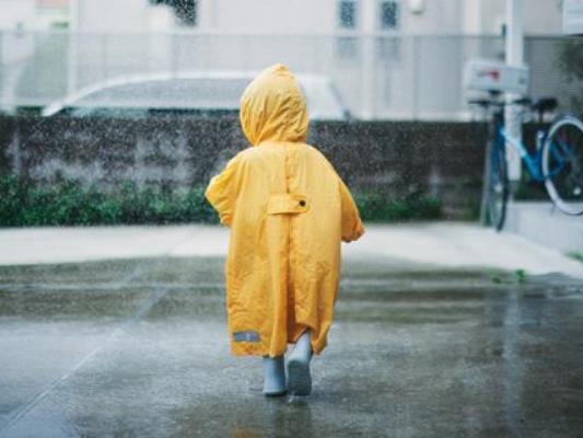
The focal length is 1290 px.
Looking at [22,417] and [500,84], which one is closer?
[22,417]

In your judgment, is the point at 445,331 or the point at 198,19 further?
the point at 198,19

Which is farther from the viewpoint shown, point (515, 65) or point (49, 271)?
point (515, 65)

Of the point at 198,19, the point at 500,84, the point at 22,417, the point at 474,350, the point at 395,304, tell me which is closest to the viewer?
the point at 22,417

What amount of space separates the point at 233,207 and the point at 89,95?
8667mm

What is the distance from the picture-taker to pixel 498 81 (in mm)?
11964

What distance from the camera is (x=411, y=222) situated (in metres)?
12.7

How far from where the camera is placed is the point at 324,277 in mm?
5028

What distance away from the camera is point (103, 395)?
5.21m

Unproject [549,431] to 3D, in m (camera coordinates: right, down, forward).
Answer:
(0.93, 0.77, 4.65)

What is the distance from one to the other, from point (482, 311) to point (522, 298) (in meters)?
0.55

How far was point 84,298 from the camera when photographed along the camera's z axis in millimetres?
7833

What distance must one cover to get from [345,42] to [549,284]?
6.22 meters

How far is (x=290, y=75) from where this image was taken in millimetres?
5270

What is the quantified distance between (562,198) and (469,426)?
256 inches

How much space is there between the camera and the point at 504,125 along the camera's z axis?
1183 cm

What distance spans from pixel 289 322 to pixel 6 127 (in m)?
8.59

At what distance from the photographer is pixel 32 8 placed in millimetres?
19198

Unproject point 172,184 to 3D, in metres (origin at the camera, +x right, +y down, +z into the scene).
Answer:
(-1.20, -0.35, 12.99)

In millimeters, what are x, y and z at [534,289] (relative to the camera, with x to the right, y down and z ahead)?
(1538, 447, 8149)

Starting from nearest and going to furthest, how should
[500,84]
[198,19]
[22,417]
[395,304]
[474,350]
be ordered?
[22,417]
[474,350]
[395,304]
[500,84]
[198,19]

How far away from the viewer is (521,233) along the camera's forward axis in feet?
37.4

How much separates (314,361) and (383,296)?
6.83 feet
